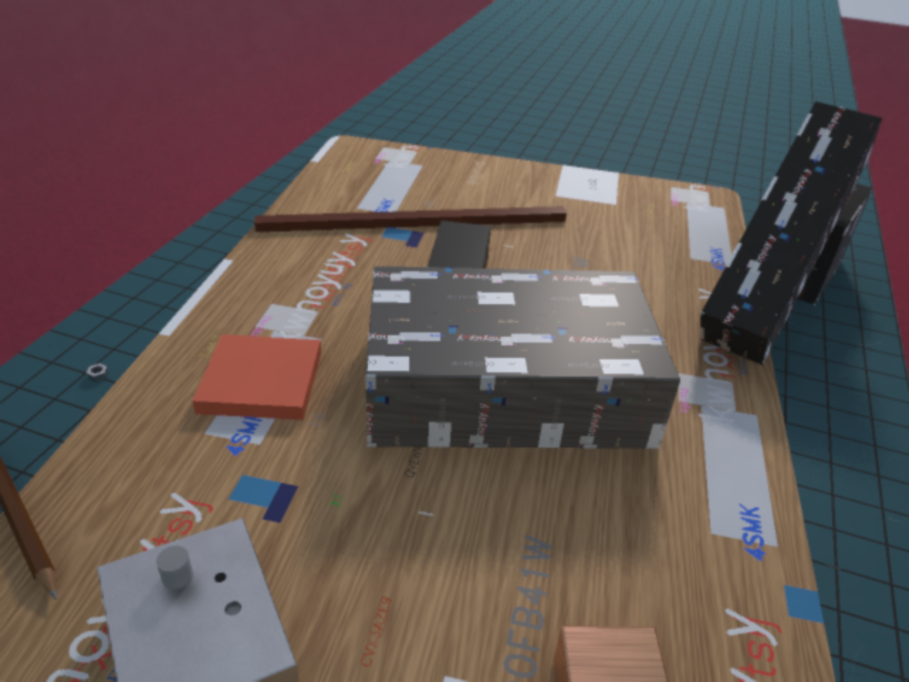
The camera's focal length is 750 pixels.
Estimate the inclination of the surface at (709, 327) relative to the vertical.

Approx. 34 degrees

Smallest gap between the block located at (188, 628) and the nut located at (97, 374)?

Approx. 15 cm

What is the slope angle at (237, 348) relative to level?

Approx. 0 degrees

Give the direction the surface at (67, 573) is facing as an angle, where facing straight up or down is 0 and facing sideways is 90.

Approx. 0 degrees

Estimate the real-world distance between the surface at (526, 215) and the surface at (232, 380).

Approx. 28 cm

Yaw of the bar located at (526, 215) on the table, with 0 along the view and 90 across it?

Approx. 78 degrees

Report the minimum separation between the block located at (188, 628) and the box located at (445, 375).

Approx. 9 cm

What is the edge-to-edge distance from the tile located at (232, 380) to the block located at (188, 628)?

Approx. 9 cm

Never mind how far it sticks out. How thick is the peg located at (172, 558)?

Approx. 1 cm

